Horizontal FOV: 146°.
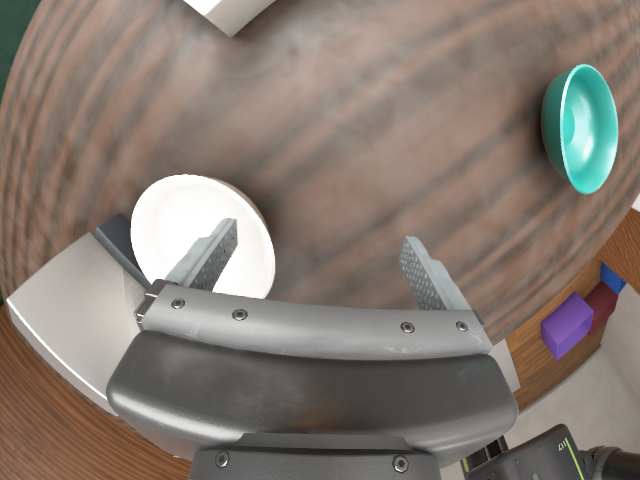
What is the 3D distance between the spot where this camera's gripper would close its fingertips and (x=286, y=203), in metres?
0.040

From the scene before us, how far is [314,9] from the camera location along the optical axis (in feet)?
0.385

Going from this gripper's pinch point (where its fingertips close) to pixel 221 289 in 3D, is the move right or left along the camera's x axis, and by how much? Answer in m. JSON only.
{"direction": "left", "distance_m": 0.081}

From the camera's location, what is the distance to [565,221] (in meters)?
0.185

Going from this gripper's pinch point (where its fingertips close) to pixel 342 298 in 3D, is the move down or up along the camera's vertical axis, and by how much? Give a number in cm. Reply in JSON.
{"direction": "down", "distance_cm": 5.2}

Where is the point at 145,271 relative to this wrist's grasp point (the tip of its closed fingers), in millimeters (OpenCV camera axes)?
(-133, 24, -6)

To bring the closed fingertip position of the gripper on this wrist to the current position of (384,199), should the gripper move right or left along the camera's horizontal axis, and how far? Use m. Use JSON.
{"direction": "right", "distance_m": 0.047}

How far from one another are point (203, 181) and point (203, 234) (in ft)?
0.224

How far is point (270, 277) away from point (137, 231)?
103mm

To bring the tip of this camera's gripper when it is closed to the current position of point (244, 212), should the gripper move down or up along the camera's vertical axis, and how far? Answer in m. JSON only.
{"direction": "up", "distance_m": 0.019}

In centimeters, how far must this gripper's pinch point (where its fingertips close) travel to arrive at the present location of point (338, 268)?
5.1

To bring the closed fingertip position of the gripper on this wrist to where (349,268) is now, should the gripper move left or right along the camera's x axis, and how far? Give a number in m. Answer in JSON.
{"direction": "right", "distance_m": 0.024}

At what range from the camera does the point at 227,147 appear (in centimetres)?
16.2

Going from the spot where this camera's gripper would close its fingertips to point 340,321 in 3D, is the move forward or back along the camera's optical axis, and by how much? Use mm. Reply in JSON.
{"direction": "back", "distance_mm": 93}

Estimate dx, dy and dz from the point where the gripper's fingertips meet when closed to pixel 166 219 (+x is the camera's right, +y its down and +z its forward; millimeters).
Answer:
(-119, -16, 5)

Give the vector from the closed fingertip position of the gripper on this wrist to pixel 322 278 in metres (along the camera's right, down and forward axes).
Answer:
(0.002, 0.032, 0.047)

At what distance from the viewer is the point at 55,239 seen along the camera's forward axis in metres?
0.194

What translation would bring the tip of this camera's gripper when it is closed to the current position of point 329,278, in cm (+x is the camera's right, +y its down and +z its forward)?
(0.8, 3.2, 4.7)

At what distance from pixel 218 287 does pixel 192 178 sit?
9.9 cm

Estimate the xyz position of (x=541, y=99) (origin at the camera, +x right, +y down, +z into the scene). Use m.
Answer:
(0.193, -0.122, 0.133)
